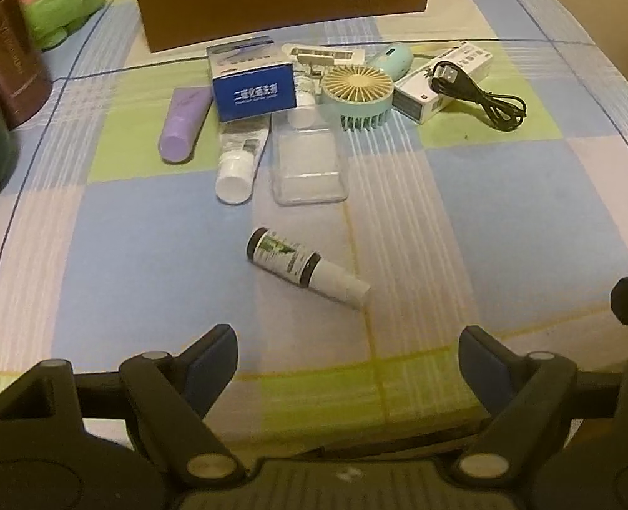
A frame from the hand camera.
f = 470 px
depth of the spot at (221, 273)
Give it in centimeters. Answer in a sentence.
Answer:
The spot at (221, 273) has a depth from the camera of 31.9 cm.
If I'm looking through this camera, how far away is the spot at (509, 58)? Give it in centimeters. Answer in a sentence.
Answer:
Seen from the camera, the spot at (509, 58) lies at a depth of 46.1 cm.
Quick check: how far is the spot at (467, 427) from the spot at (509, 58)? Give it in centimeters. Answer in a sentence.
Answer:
A straight line from the spot at (467, 427) to the spot at (509, 58) would be 40.3 cm long.
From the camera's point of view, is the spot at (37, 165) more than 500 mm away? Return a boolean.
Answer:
false
